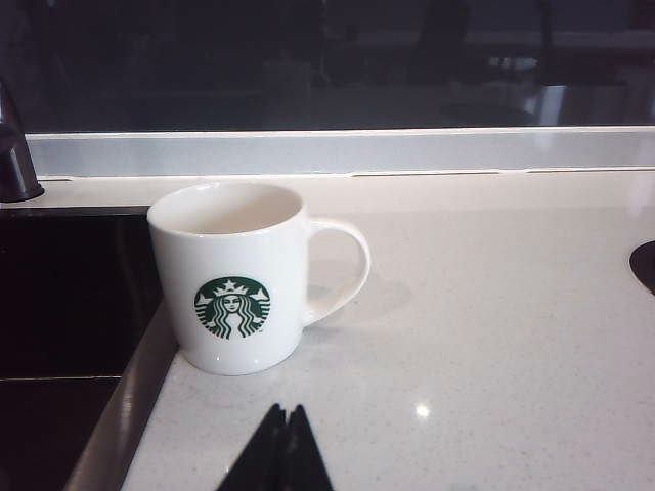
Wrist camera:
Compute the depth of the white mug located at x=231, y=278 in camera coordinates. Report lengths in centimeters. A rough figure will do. 24 cm.
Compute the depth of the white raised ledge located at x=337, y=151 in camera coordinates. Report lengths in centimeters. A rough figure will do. 58 cm.
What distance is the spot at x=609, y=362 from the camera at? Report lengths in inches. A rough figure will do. 11 in.
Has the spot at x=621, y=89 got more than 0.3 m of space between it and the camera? Yes.
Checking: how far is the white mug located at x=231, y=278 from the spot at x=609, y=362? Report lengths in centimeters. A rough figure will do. 22 cm.
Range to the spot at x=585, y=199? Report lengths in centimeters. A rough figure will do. 51 cm.
